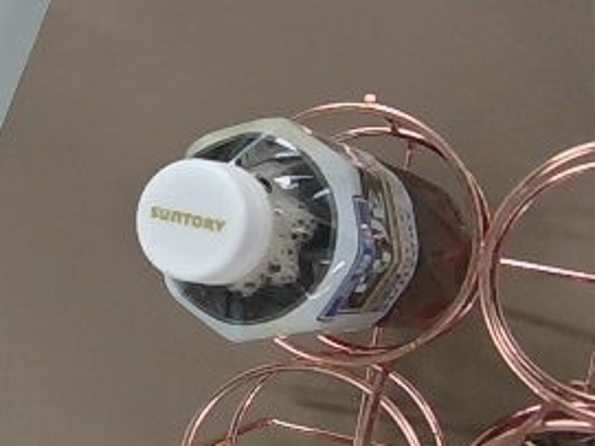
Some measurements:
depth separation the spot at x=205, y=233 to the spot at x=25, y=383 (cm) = 20.7
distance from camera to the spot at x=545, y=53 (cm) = 46.4
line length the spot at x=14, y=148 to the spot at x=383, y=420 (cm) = 22.0
